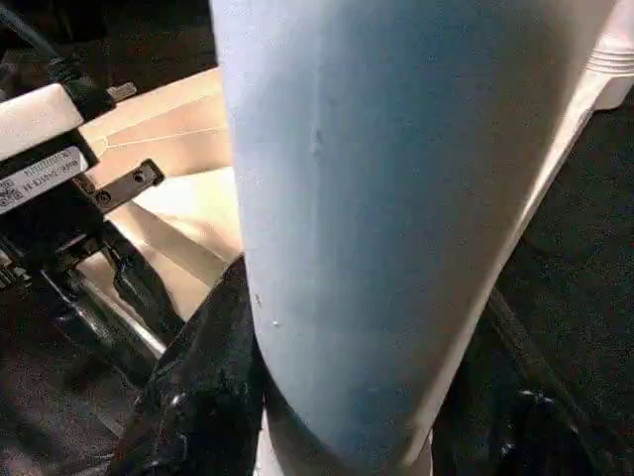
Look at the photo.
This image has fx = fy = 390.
At which pixel can you see the tube, and how far away, in centimeters?
<395, 199>, 5 cm
